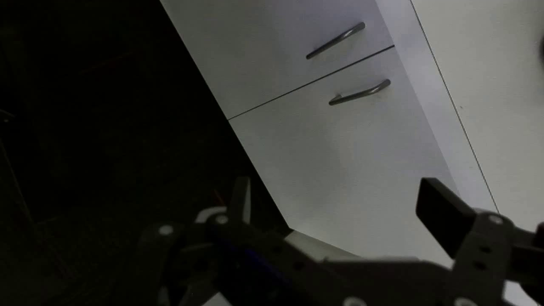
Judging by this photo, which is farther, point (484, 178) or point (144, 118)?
point (144, 118)

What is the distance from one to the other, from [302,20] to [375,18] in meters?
0.14

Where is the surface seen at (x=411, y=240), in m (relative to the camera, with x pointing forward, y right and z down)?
(0.559, 0.245, 0.154)

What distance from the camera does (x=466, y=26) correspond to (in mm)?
315

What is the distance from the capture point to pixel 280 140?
76.3 centimetres

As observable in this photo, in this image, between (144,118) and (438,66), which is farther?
(144,118)

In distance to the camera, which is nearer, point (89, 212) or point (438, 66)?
point (438, 66)

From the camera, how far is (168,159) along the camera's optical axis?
1054mm

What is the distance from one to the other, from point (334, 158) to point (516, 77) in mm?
322

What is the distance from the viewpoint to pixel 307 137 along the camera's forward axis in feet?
2.15

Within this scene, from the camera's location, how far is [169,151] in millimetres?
1054

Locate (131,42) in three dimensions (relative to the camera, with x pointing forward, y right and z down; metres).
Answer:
(1.002, -0.459, -0.360)

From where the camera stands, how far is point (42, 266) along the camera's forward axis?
90.4 centimetres

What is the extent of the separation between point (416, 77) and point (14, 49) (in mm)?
1058

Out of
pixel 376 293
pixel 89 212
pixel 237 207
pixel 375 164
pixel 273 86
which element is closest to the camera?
pixel 376 293

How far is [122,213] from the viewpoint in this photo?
99.3cm

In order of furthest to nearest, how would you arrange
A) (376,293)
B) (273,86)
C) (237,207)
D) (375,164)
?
(273,86)
(375,164)
(237,207)
(376,293)

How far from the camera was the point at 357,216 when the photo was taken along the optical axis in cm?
66.1

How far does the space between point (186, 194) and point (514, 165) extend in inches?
36.76

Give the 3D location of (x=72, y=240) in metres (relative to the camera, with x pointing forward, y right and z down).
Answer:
(0.935, -0.607, 0.258)

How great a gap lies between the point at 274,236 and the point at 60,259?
1.08 metres

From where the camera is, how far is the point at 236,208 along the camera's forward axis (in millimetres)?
125

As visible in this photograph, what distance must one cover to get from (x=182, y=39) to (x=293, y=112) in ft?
1.62
